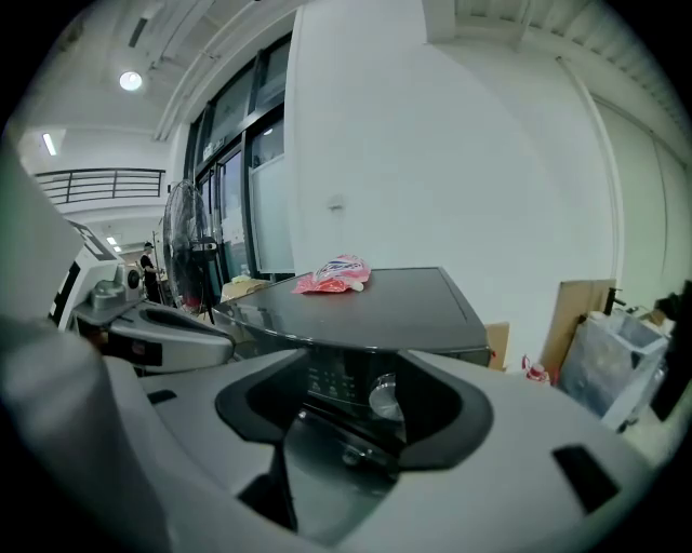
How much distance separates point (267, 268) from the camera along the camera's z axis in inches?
70.49

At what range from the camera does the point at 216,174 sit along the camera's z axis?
6.404 feet

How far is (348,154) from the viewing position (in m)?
0.86

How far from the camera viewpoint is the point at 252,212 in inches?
67.91

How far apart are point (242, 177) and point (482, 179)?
2.31 meters

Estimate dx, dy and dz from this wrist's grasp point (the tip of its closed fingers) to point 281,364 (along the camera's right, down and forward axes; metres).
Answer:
(-0.025, -0.009, -0.038)

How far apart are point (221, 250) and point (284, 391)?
2.85m

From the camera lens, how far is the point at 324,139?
897 mm

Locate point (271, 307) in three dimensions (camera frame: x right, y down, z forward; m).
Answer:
(-0.173, 0.076, 0.342)

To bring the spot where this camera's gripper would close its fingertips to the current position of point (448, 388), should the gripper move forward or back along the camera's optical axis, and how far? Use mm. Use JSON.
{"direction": "back", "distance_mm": 55}

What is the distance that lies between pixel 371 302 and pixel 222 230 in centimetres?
276.0

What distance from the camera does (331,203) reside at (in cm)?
97.5

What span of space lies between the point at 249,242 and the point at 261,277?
439 millimetres

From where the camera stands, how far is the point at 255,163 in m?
1.65

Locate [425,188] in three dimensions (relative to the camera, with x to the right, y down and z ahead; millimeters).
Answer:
(391, -437, 737)

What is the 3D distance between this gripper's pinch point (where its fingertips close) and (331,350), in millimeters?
95

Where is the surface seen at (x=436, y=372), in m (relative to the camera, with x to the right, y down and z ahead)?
(0.038, 0.043, 0.060)

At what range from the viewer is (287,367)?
0.07 meters

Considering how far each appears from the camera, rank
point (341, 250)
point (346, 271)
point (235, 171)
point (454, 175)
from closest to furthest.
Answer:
point (346, 271)
point (454, 175)
point (341, 250)
point (235, 171)

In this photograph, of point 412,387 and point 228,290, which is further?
point 228,290

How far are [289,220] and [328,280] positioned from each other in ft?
2.84

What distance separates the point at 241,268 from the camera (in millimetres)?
1958

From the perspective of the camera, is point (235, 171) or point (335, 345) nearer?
point (335, 345)

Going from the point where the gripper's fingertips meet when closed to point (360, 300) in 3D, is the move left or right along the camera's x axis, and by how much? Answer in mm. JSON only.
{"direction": "right", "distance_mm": 31}

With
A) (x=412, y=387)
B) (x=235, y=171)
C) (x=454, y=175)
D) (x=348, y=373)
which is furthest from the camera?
(x=235, y=171)

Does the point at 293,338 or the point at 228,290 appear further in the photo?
the point at 228,290

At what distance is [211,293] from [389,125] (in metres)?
3.38
